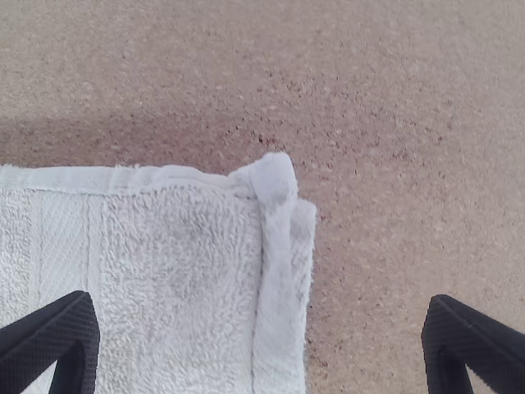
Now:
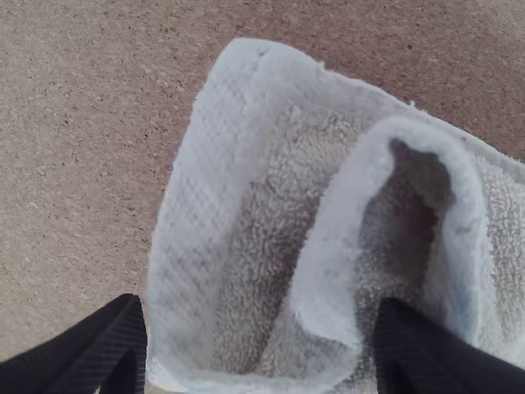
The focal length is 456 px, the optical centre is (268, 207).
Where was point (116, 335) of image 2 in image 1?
on the gripper
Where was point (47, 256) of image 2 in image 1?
out of view
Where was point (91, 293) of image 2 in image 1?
out of view
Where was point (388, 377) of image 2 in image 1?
on the gripper
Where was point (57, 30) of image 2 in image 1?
out of view
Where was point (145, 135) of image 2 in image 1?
out of view
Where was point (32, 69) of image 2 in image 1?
out of view
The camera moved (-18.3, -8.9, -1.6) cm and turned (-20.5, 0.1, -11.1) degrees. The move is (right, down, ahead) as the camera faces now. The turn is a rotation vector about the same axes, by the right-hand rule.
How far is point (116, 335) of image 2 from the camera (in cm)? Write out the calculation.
Same point in image 1: it moves with the camera, so can't triangulate
Depth ≈ 7.8 cm
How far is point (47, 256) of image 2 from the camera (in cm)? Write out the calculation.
Same point in image 1: out of view, so can't triangulate
Depth ≈ 12.6 cm
